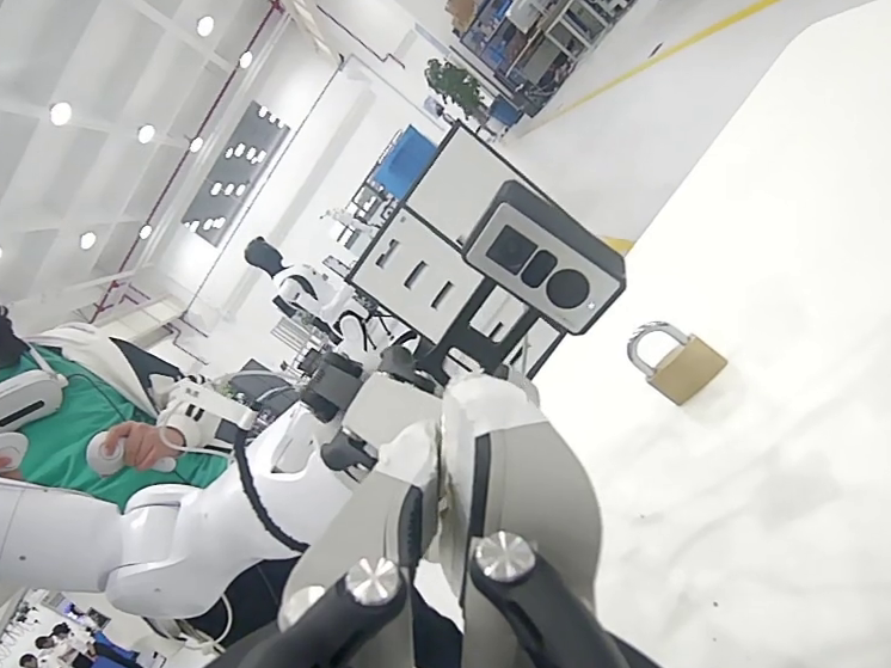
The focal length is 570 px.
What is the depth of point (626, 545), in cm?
37.2
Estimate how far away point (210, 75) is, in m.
6.010
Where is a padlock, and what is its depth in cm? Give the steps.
Location: (688, 368)
Opposite edges: (651, 385), (691, 334)
Apparent span = sqrt((691 - 651)^2 + (385 - 334)^2) = 65 px
Actual span ≈ 4.3 cm
Depth = focal length * actual span / apparent span = 570 * 4.3 / 65 = 37.7 cm
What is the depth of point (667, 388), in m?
0.403
